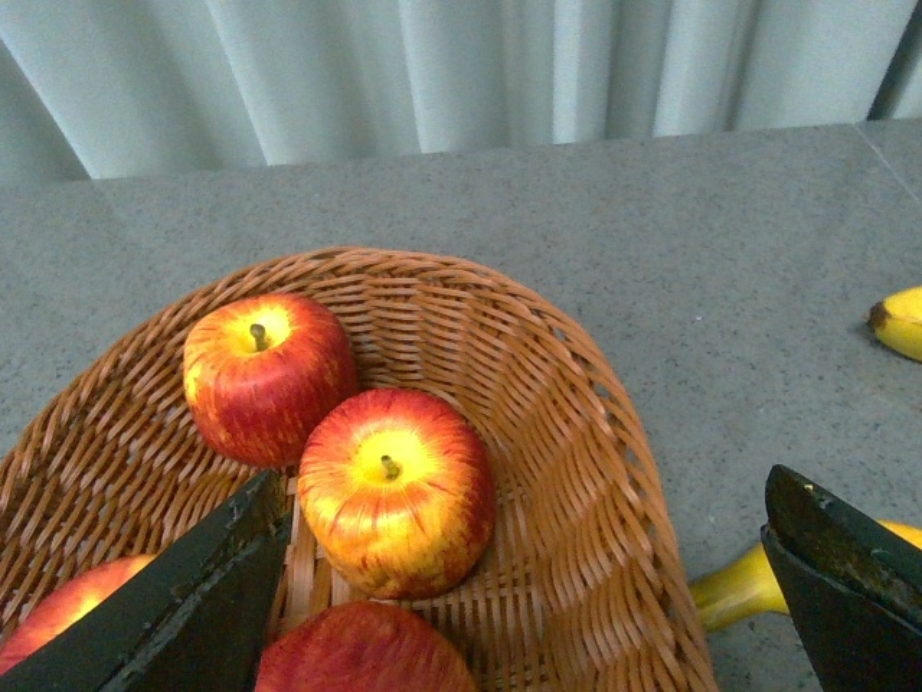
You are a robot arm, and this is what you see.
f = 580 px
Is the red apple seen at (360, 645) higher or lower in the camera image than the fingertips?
The red apple seen at (360, 645) is lower in the camera image.
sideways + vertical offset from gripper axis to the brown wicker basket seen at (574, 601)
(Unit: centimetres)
To line the gripper up with the brown wicker basket seen at (574, 601) in its own frame, it should move 3.0 centimetres to the right and 10.0 centimetres down.
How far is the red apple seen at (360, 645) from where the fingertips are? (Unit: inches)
About 3.4 inches straight-line.
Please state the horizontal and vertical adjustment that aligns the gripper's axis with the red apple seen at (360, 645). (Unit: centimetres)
To center the red apple seen at (360, 645) on the tool axis, the gripper moves 3.6 centimetres to the left and 7.5 centimetres down.
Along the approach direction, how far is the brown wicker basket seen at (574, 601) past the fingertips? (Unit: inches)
1.9 inches.
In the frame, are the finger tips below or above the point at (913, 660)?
In the frame, the finger tips are above the point at (913, 660).
